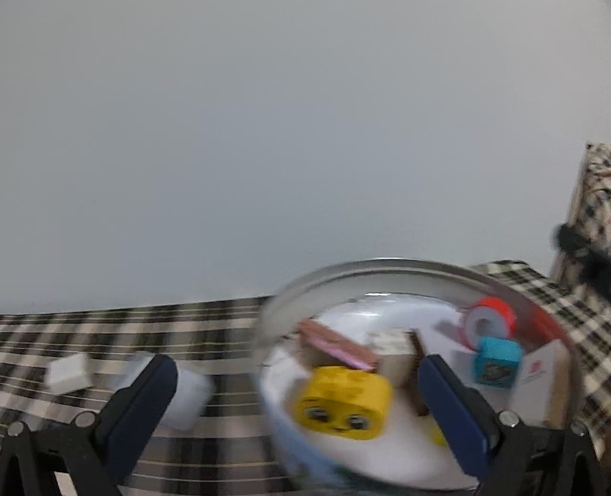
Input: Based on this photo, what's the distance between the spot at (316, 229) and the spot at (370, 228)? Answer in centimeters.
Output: 7.3
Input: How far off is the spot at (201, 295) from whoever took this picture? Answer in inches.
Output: 14.1
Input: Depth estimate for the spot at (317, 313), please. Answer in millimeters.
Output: 300
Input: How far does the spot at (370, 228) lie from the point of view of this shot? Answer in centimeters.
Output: 37.7
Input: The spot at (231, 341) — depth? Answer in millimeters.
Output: 283
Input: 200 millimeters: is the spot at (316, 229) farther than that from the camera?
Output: Yes
